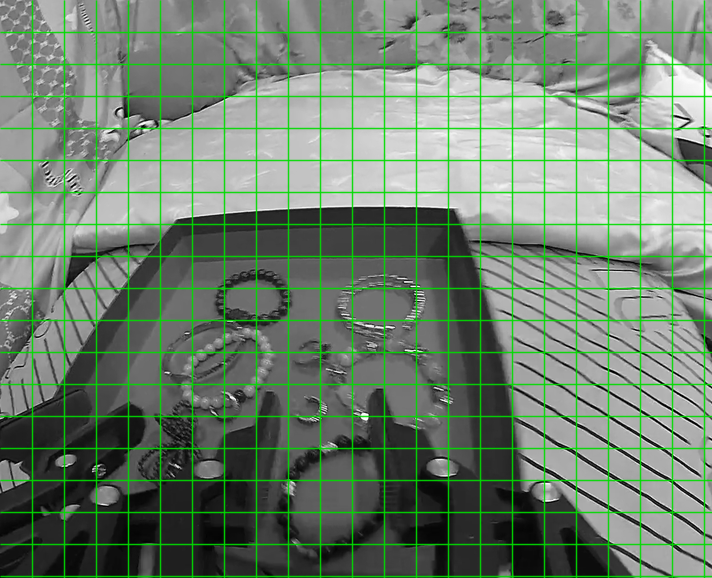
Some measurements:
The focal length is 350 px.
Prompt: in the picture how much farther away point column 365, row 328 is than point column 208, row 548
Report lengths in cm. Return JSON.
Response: {"value_cm": 17.7}

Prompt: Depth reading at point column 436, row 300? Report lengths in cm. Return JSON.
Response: {"value_cm": 25.1}

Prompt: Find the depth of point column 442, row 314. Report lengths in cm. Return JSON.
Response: {"value_cm": 24.0}

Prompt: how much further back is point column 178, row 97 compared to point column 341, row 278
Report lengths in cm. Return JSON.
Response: {"value_cm": 43.7}

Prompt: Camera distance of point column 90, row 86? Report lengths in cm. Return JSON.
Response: {"value_cm": 47.6}

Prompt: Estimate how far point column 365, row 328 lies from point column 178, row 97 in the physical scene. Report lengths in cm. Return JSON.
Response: {"value_cm": 83.9}

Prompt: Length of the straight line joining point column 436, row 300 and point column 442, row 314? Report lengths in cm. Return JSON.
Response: {"value_cm": 1.4}

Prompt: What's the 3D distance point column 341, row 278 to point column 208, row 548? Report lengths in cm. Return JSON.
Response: {"value_cm": 23.3}

